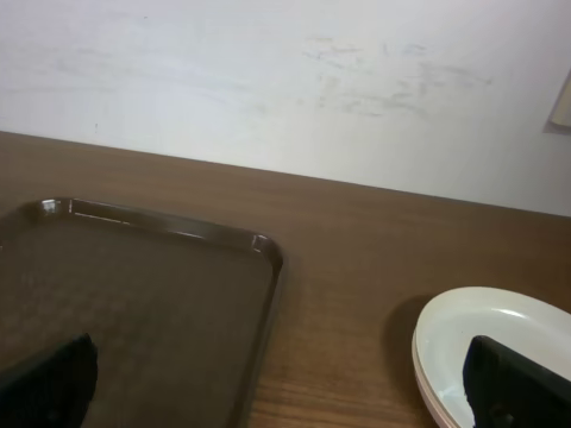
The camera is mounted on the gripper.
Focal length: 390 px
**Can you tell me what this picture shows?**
A dark brown tray and some white dishware sit on a brown wooden table against a scuffed white wall, with two black gripper fingers at the bottom edges.

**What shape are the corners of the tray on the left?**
Rounded

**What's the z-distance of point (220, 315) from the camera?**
13.2 inches.

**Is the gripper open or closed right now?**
Open

